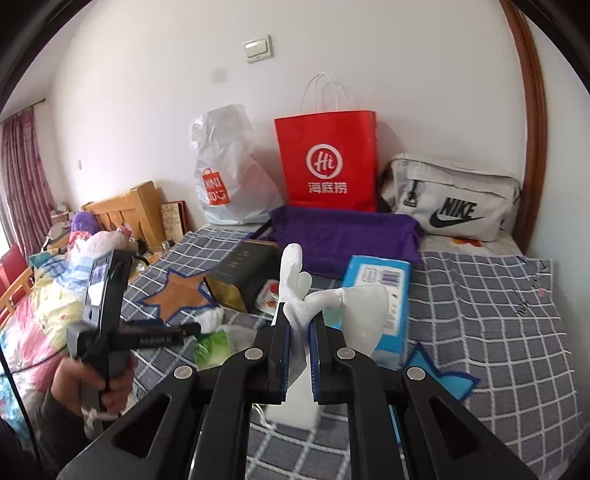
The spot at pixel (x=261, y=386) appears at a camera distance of 2.6 inches.
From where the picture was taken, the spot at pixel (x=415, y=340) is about 10.2 inches away.
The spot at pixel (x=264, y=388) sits 2.6 inches from the camera.
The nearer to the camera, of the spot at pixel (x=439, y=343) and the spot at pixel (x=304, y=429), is the spot at pixel (x=304, y=429).
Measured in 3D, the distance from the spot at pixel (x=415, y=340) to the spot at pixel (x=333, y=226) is 13.4 inches.
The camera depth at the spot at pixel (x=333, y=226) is 21.2 inches.
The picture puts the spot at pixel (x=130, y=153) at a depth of 34.1 inches.
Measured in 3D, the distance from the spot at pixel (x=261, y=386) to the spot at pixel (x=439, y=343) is 10.9 inches.
